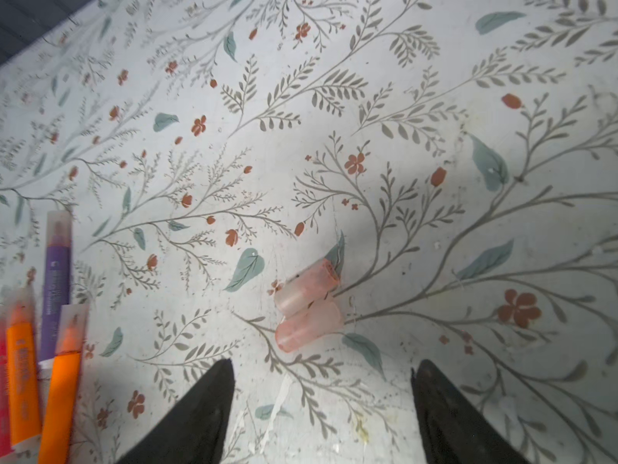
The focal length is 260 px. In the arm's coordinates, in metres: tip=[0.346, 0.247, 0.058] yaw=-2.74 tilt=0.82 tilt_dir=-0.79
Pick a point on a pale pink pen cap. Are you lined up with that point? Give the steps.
Pale pink pen cap: pixel (58, 218)
Where the gripper would land if lowered vertically: (359, 356)
Offset right in the picture ≈ -0.289 m
Offset up in the picture ≈ 0.098 m
Picture right, in the arm's axes = (cos(yaw), sin(yaw)) = (cos(-2.74), sin(-2.74)) = (-0.920, -0.391)
Picture up, in the arm's axes = (-sin(yaw), cos(yaw)) = (0.391, -0.920)
Move = offset right · picture right + offset up · picture up = -0.289 · (-0.920, -0.391) + 0.098 · (0.391, -0.920) = (0.304, 0.023) m
New position = tip + move = (0.346, 0.247) + (0.304, 0.023) = (0.650, 0.270) m
Distance to move = √(0.304² + 0.023²) = 0.305 m
Lined up (within 0.02 m)? 0.305 ≥ 0.02, so no
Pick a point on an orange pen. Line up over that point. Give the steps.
Orange pen: pixel (68, 353)
Where the gripper would land if lowered vertically: (359, 356)
Offset right in the picture ≈ -0.233 m
Offset up in the picture ≈ -0.011 m
Picture right, in the arm's axes = (cos(yaw), sin(yaw)) = (cos(-2.74), sin(-2.74)) = (-0.920, -0.391)
Picture up, in the arm's axes = (-sin(yaw), cos(yaw)) = (0.391, -0.920)
Move = offset right · picture right + offset up · picture up = -0.233 · (-0.920, -0.391) + (-0.011) · (0.391, -0.920) = (0.210, 0.101) m
New position = tip + move = (0.346, 0.247) + (0.210, 0.101) = (0.556, 0.348) m
Distance to move = √(0.210² + 0.101²) = 0.233 m
Already lined up (within 0.02 m)? 0.233 ≥ 0.02, so no
